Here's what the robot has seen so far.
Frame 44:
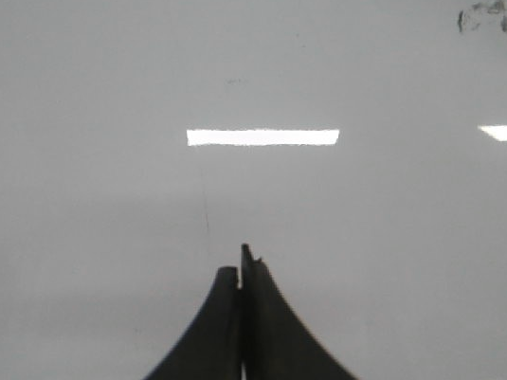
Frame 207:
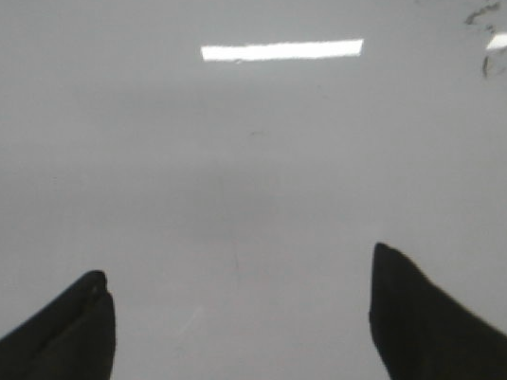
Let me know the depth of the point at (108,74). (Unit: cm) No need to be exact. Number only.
32
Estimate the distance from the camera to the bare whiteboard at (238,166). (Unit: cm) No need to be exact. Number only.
33
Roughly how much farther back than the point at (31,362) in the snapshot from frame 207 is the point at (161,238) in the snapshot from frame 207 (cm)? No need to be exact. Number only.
28
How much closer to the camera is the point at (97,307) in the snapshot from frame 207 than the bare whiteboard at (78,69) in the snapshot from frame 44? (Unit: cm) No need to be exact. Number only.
21
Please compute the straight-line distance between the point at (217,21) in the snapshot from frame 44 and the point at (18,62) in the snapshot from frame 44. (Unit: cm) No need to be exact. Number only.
14
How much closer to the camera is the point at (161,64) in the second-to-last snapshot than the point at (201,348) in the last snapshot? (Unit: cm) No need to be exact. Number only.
7
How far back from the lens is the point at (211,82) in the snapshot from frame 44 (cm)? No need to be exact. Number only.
32
